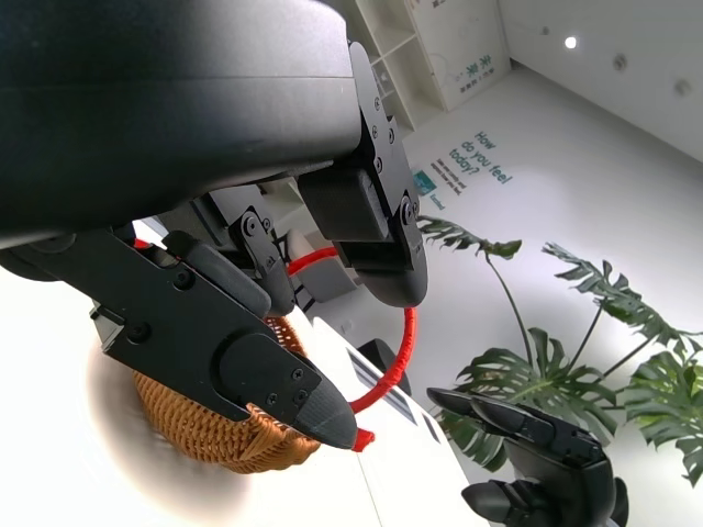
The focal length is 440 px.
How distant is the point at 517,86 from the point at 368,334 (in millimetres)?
2506

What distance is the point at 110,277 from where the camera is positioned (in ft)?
0.26

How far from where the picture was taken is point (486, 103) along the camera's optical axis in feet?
12.56

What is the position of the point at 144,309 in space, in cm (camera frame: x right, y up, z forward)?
(-4.2, -0.9, 8.6)

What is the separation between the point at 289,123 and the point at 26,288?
0.31 meters

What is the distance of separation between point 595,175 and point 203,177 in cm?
336.9

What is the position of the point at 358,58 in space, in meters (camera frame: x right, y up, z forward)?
(0.000, 0.053, 0.112)

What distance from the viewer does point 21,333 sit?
0.28 meters

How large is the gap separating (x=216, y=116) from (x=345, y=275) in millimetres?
2988

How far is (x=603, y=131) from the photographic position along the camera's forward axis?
309.5 centimetres

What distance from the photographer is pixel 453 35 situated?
3655mm

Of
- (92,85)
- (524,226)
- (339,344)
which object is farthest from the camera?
(524,226)

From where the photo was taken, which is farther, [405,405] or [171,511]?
[405,405]

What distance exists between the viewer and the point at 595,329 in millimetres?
2416

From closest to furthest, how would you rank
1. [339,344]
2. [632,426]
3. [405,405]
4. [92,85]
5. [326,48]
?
[92,85], [326,48], [339,344], [405,405], [632,426]

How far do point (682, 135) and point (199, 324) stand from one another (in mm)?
3352

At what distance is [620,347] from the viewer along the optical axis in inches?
90.95

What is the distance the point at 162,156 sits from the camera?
0.205 feet

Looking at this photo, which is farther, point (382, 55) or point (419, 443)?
point (382, 55)

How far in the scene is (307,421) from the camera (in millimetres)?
112

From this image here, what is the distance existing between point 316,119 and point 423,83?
4.35m

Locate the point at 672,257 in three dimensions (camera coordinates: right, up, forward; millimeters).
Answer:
(1790, 35, 2448)

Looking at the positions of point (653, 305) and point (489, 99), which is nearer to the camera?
point (653, 305)
